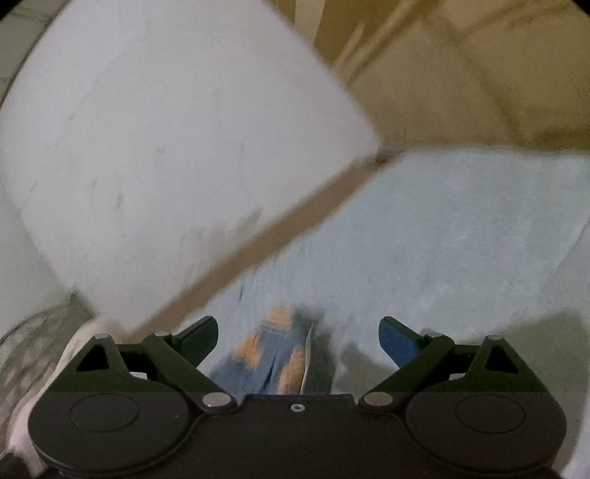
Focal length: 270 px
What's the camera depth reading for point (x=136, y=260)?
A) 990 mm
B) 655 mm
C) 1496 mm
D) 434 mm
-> C
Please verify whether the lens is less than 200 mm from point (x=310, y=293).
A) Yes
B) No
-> B
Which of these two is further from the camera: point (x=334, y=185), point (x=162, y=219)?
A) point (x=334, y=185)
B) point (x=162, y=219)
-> B
